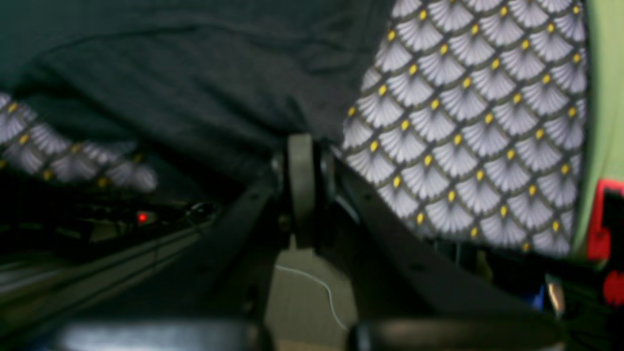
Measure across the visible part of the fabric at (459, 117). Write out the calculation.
Physical size ~ 17.0 cm
Edge pixels: (353, 107), (585, 130)
Size in pixels = sqrt((585 - 353)**2 + (130 - 107)**2) = 233 px
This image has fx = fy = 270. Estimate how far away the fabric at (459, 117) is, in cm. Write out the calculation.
Depth = focal length * physical size / size in pixels = 270 * 17.0 / 233 = 19.7 cm
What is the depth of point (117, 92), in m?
0.163
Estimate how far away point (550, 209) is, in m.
0.187
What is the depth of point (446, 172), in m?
0.186
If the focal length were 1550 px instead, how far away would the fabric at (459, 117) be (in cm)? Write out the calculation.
Depth = focal length * physical size / size in pixels = 1550 * 17.0 / 233 = 113.1 cm
